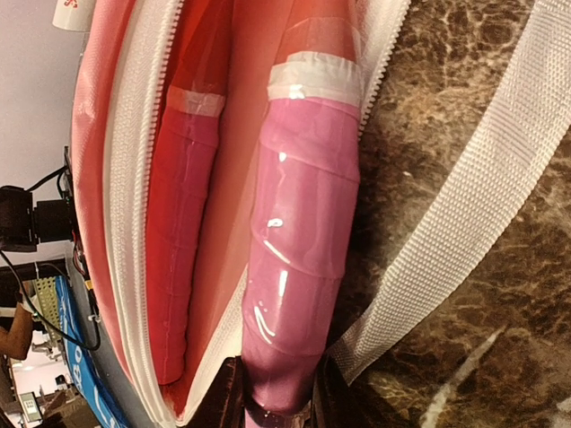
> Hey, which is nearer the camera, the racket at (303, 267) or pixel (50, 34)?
The closer one is the racket at (303, 267).
